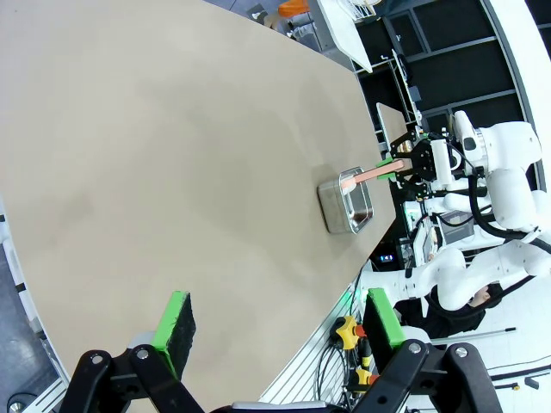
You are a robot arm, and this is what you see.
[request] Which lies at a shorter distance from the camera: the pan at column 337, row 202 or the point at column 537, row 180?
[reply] the pan at column 337, row 202
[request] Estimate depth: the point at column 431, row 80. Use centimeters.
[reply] The camera is 401.5 centimeters from the point at column 431, row 80.
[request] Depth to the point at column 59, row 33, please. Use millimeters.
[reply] It's 227 millimeters away.
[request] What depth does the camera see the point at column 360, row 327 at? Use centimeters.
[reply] Depth: 85.8 centimeters.
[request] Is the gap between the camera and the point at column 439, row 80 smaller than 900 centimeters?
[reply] Yes
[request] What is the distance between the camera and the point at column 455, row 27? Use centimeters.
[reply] Somewhere near 355.7 centimeters.
